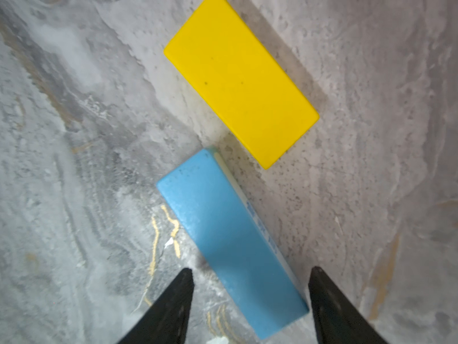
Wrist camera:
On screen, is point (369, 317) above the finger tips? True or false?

false

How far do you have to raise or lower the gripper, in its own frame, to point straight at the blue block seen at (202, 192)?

4.3 cm up

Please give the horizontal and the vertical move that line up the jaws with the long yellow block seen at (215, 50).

1.5 cm to the left / 9.3 cm up

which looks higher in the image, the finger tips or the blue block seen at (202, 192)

the blue block seen at (202, 192)

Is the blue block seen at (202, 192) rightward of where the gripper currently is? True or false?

false

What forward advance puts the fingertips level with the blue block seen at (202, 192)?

roughly 0.6 cm

